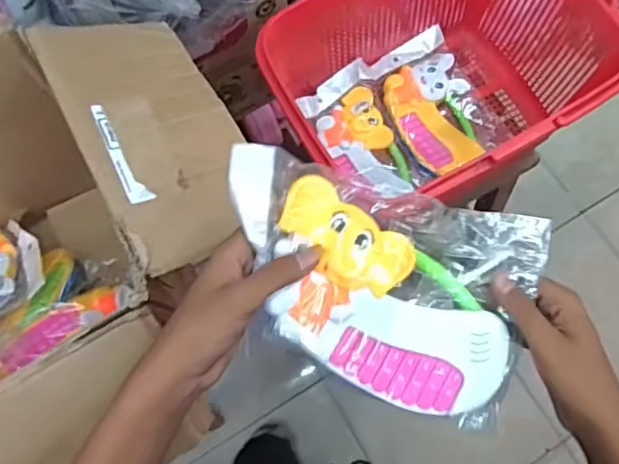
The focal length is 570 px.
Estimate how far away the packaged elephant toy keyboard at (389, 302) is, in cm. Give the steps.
Edges: (228, 177), (547, 263)
Physical span ≈ 24.0 cm
Span in the image = sqrt((547 - 228)^2 + (263 - 177)^2) = 330 px
Distance from the camera = focal length * physical span / span in the image = 570 * 24.0 / 330 = 41.5 cm
